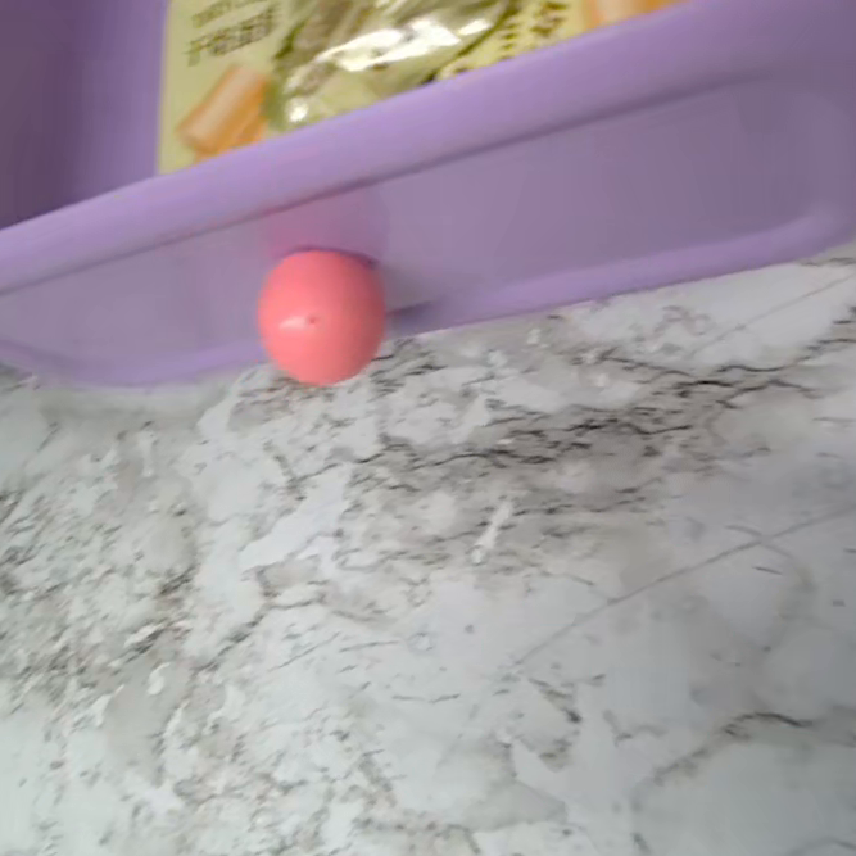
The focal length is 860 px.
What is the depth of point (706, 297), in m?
0.236
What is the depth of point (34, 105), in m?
0.220
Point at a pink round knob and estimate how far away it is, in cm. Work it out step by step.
Position in the image: (325, 315)
Endpoints: (258, 317), (385, 317)
Apparent span = 385 - 258 = 127 px
Actual span: about 2.3 cm
Distance from the camera = focal length * actual span / apparent span = 860 * 2.3 / 127 = 15.6 cm
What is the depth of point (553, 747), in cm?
21.4
